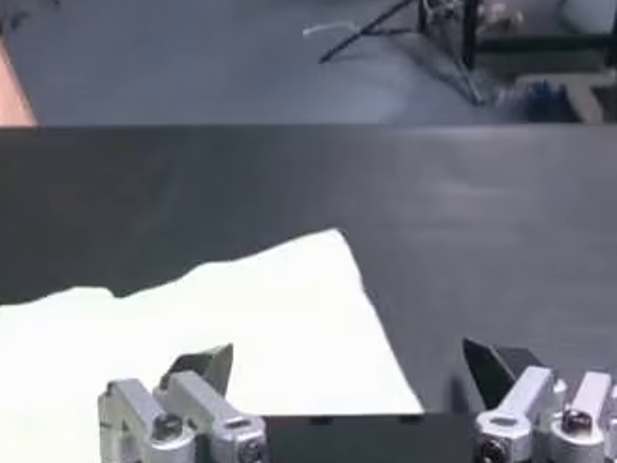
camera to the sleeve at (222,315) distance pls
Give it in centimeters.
about 25.4 cm
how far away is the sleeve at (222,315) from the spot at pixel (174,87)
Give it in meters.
about 2.140 m
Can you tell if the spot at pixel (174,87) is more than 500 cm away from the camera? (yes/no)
no
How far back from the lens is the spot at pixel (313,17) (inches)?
about 104.2 in
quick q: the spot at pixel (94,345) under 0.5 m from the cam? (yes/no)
yes
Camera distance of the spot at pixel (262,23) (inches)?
about 104.0 in
